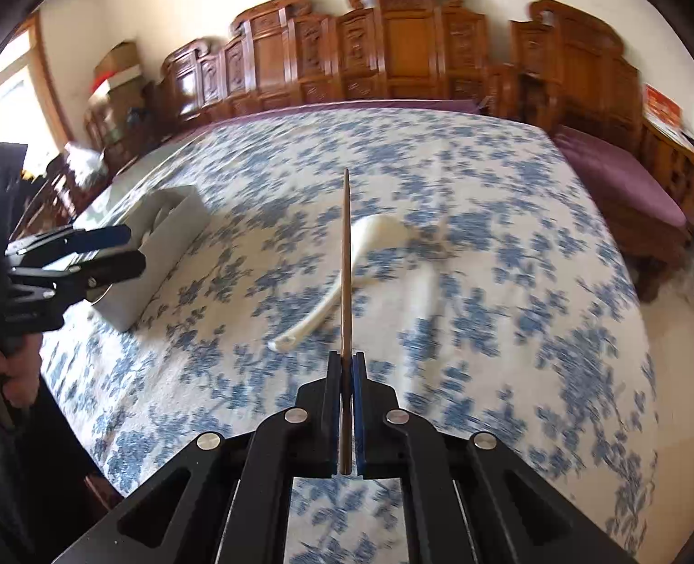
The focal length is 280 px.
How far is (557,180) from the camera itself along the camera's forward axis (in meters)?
0.312

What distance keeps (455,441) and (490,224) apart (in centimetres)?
24.8

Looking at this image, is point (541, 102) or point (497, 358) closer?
point (497, 358)

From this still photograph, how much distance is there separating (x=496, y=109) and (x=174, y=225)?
0.910 m

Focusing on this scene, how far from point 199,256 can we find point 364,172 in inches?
9.37

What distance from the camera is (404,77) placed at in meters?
0.974

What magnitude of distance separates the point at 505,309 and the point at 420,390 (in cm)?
9.6

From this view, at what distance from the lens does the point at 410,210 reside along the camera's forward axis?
29.1 centimetres

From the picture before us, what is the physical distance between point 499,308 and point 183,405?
0.261 meters

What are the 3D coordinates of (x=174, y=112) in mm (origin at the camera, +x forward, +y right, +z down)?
(1428, -1208, -1209)

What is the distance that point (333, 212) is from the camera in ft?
1.009

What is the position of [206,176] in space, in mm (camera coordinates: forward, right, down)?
(460, -266, -203)

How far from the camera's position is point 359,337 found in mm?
201

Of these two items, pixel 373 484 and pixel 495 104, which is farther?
pixel 495 104

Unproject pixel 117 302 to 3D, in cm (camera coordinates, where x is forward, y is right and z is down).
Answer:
(21.7, -23.7, 1.9)

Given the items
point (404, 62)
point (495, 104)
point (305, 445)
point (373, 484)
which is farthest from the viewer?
point (404, 62)

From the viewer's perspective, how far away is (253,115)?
124.1 centimetres

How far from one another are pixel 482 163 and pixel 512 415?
0.346 m

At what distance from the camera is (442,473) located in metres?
0.053

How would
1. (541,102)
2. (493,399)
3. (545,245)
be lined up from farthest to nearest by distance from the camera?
(541,102) > (545,245) > (493,399)

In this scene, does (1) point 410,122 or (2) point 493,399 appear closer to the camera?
(2) point 493,399

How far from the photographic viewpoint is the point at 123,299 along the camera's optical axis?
0.734 ft

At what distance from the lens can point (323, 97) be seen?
1.144m
